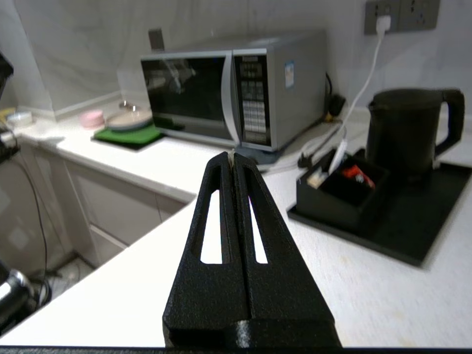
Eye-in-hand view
Give me the signed offset of the black kettle from the camera along each of the axes x forward, y left, z up, in mm.
Answer: (623, -393, 67)
